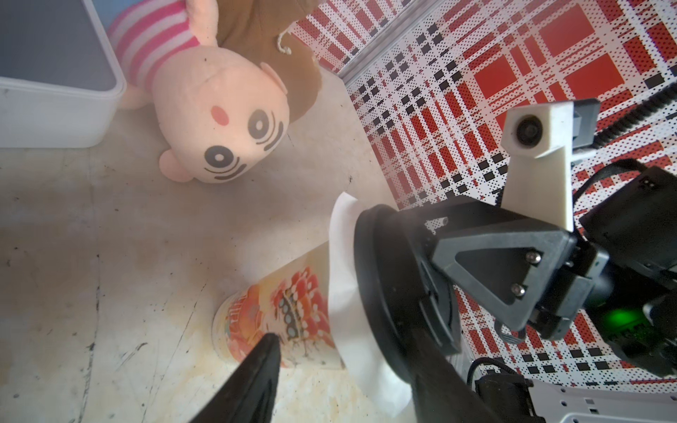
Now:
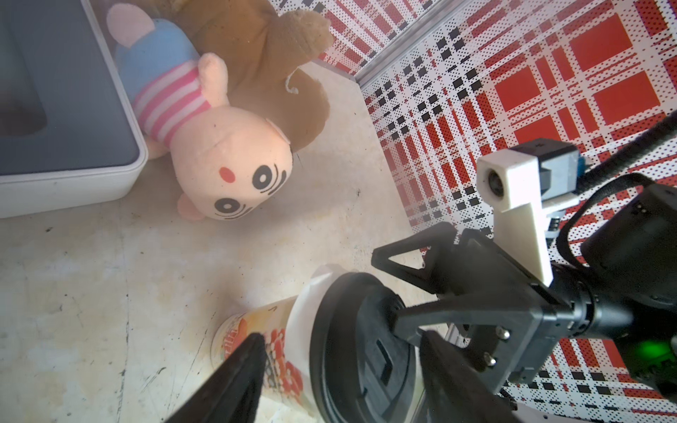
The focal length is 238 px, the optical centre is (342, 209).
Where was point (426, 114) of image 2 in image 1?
[410, 107]
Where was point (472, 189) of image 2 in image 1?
[459, 177]
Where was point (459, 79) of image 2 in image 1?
[440, 72]
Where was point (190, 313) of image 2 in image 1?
[177, 282]
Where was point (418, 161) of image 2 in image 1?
[405, 153]
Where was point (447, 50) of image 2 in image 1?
[427, 44]
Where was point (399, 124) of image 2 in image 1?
[384, 118]
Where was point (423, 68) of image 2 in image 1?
[405, 63]
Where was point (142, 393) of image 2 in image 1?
[117, 372]
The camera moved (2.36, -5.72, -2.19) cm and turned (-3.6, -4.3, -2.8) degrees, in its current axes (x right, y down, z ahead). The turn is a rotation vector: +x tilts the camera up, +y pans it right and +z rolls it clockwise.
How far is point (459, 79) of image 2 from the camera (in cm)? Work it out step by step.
Same point in image 1: (440, 72)
Lens distortion: small, but non-square pixels can throw off triangulation
Estimated depth: about 63.6 cm
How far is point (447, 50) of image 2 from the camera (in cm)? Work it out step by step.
Same point in image 1: (427, 44)
Lens distortion: small, but non-square pixels can throw off triangulation
Estimated depth: about 64.1 cm
